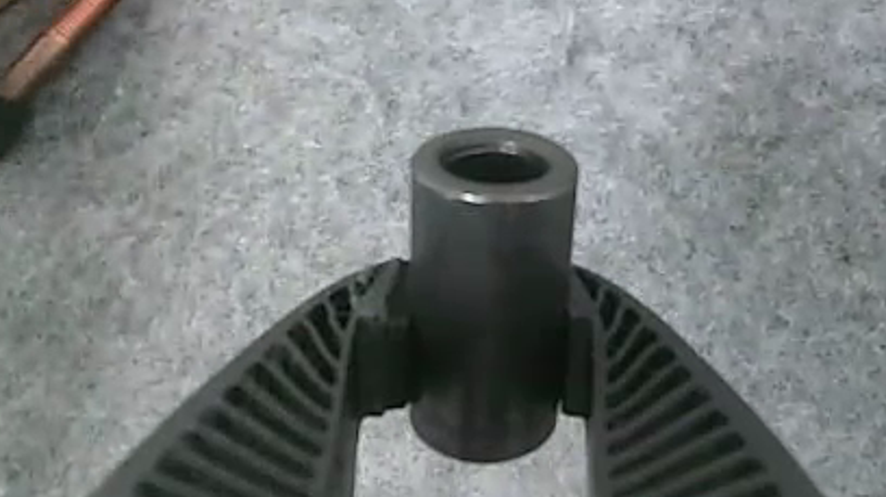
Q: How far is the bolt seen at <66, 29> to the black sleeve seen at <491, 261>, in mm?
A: 220
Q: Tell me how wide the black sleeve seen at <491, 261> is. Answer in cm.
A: 2.1
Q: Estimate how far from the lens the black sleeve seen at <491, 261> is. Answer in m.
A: 0.118
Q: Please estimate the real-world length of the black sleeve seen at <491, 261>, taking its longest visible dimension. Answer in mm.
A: 43
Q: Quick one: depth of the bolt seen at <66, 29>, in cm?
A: 28.7
